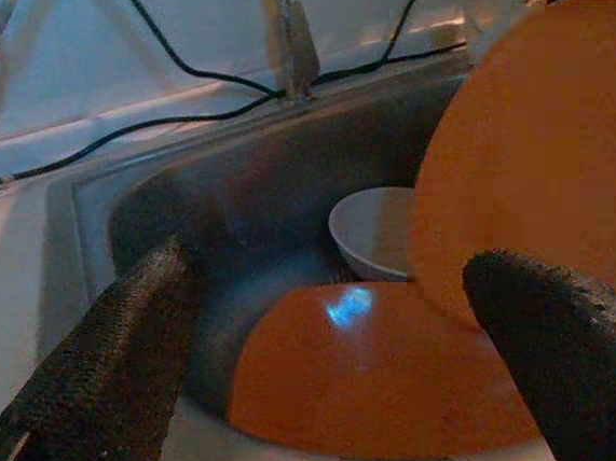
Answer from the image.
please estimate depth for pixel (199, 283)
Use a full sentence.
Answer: The image puts pixel (199, 283) at a depth of 0.094 meters.
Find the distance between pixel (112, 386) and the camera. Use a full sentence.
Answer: From the look of it, pixel (112, 386) is 0.062 meters from the camera.
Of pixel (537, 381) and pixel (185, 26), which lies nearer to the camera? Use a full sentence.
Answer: Comparing pixel (537, 381) with pixel (185, 26), the nearer to the camera is pixel (537, 381).
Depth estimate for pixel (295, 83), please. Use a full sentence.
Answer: The distance from the camera to pixel (295, 83) is 0.448 meters.
